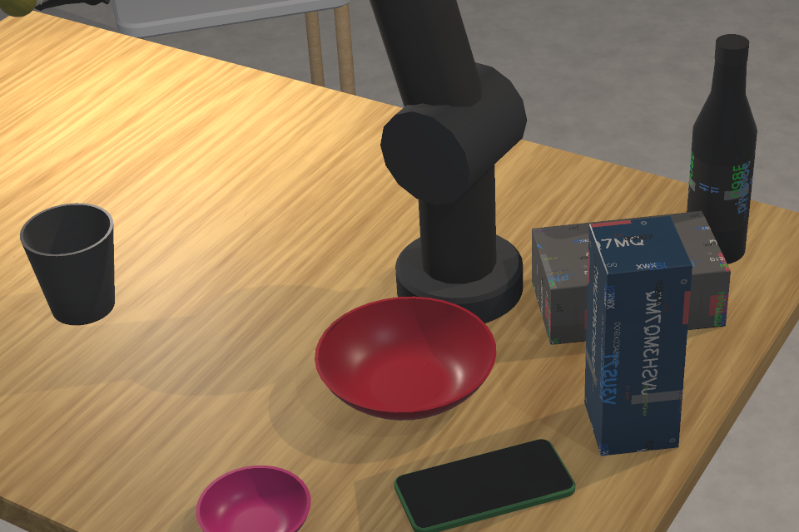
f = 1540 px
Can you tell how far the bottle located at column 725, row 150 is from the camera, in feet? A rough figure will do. ~5ft
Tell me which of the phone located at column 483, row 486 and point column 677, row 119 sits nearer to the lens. The phone located at column 483, row 486
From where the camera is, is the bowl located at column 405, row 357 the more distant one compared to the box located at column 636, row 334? Yes
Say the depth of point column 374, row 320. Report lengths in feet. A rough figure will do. ~5ft
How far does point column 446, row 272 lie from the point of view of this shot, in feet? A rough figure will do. ~5ft
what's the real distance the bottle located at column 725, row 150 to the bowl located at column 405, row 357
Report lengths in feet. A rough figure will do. ~1ft
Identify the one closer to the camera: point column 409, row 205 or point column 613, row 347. Point column 613, row 347
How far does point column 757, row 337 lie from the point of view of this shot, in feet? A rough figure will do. ~5ft
